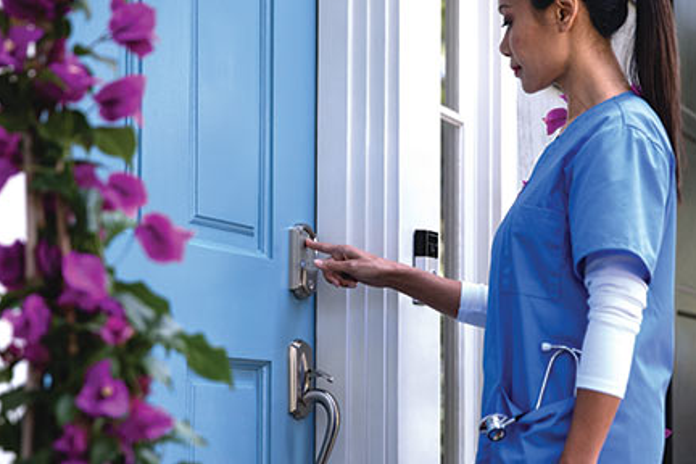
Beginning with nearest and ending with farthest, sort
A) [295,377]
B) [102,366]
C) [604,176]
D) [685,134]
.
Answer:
[102,366] → [604,176] → [295,377] → [685,134]

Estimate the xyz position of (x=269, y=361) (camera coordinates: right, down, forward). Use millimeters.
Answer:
(-134, 222, 2030)

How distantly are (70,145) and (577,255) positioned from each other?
0.86 m

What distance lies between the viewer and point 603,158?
1.70m

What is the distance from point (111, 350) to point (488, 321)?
935mm

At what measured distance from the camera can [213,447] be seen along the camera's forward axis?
1893 mm

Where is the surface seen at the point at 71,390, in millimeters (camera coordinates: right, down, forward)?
(-235, 135, 1007)

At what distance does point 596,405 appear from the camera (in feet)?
5.34

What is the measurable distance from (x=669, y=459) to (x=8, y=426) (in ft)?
8.98

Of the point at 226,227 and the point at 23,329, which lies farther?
the point at 226,227

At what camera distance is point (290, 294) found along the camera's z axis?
6.89ft

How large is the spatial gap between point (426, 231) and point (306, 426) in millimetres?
422

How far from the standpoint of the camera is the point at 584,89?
1.87 meters

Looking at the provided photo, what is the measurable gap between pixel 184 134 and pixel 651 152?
702 millimetres

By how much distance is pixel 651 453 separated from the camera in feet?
5.75

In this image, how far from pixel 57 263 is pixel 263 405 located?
1009 millimetres

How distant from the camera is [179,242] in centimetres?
105

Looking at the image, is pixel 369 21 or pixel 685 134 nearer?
pixel 369 21

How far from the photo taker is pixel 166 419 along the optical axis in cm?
100

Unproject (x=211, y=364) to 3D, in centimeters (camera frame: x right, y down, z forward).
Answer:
(-12, 12, 104)

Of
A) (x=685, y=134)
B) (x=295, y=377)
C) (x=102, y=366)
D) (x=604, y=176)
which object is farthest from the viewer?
(x=685, y=134)

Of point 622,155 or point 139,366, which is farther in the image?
point 622,155

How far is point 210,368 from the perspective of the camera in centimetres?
104
